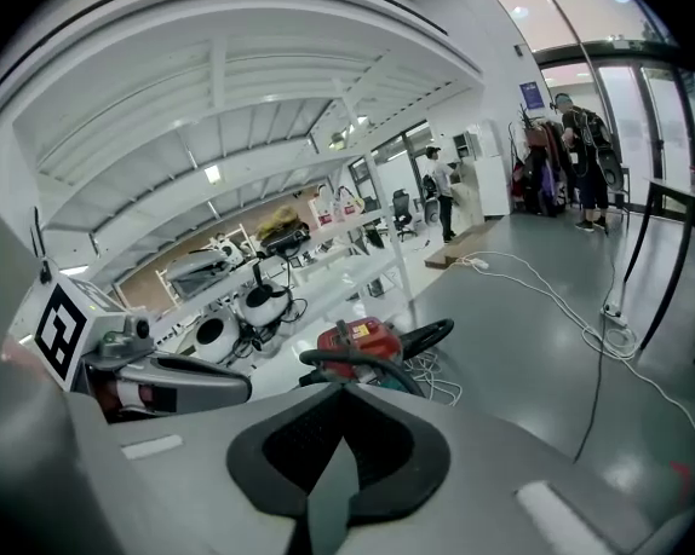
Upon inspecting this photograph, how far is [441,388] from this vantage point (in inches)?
27.44

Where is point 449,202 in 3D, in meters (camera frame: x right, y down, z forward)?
(1.870, -1.397, 3.010)

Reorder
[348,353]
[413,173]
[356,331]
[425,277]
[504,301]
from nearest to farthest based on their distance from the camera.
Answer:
[348,353], [356,331], [504,301], [425,277], [413,173]

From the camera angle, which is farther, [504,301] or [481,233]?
[481,233]

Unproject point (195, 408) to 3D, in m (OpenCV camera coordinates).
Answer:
(-0.107, 0.090, 0.086)

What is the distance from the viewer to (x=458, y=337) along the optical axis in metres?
0.915

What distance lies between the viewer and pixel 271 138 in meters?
1.208

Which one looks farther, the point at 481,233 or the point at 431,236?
the point at 431,236

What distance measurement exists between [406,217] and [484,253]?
9.537ft

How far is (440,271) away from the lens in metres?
2.295

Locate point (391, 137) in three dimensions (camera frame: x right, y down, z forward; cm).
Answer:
(115.7, -369.0, 412.0)

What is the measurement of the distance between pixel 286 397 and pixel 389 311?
1.644 m

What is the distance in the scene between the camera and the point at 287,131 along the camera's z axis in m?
1.200

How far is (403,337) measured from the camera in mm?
725

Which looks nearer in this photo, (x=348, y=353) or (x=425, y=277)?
(x=348, y=353)

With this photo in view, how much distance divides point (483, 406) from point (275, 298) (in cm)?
111.9

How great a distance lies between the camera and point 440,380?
2.422 ft

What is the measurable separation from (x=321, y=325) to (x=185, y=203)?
1.506 m

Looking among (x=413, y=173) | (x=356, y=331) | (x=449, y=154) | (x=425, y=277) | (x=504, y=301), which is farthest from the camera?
(x=413, y=173)

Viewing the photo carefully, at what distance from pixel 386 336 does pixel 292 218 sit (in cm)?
74.6

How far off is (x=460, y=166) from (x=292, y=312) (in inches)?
154.96

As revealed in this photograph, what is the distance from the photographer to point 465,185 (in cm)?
303.3

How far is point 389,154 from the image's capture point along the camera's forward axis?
4.631m
